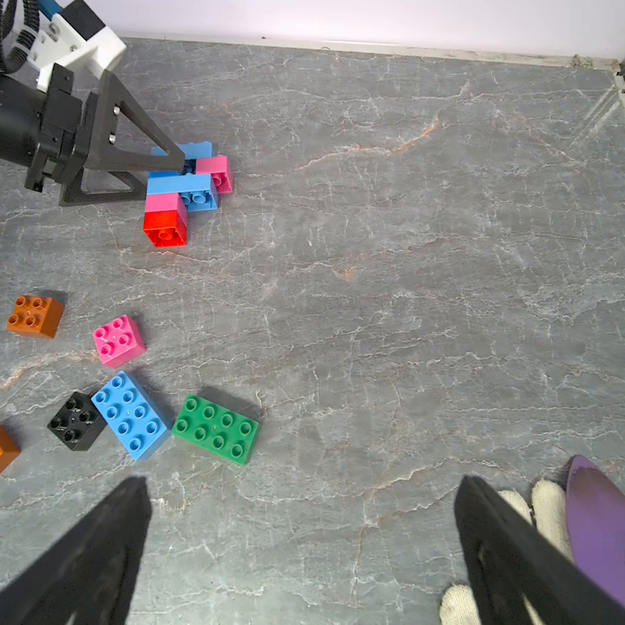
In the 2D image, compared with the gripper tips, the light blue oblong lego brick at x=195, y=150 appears higher.
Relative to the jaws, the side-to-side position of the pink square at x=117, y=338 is 16.1 cm to the left.
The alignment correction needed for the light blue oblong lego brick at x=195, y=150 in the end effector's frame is 11.4 cm to the left and 4.8 cm up.
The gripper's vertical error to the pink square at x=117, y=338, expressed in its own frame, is 8.1 cm down.
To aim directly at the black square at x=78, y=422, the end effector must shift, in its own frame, down.
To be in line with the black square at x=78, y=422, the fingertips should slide 18.1 cm to the left.
